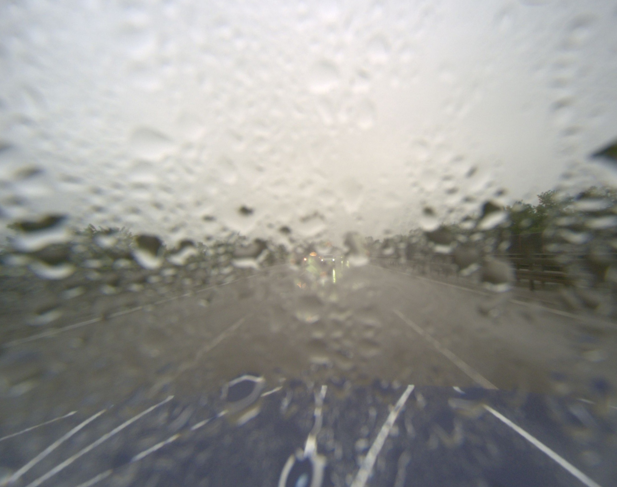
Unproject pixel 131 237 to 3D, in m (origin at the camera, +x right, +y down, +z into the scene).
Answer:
(-15.37, -0.39, 23.58)

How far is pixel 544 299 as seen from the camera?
24.2 ft

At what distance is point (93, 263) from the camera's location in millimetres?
19385

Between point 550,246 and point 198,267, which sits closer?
point 198,267

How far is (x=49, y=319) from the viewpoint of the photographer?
799 centimetres

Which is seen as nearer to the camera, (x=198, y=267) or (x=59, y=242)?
(x=198, y=267)

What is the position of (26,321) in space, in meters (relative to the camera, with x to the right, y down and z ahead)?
(-8.10, 2.28, 7.86)

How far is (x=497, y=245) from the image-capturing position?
40.3m

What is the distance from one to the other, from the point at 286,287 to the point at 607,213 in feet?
121

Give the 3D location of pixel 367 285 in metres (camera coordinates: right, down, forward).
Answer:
(3.02, 2.14, 12.67)

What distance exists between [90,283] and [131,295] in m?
1.66

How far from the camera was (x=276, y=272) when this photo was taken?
80.2ft

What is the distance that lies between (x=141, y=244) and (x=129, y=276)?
11731 mm

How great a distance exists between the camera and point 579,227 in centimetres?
2800

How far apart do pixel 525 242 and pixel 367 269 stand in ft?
97.0

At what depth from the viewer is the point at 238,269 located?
28.2 metres

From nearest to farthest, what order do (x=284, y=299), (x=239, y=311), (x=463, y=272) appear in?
(x=239, y=311)
(x=284, y=299)
(x=463, y=272)

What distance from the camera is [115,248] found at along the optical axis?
2146 cm

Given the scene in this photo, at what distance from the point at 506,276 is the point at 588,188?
3347 cm

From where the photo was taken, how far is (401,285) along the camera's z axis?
1198cm

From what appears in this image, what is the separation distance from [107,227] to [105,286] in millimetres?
13768

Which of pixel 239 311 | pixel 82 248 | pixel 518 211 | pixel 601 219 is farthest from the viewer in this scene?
pixel 518 211

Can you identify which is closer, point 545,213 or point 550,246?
point 550,246
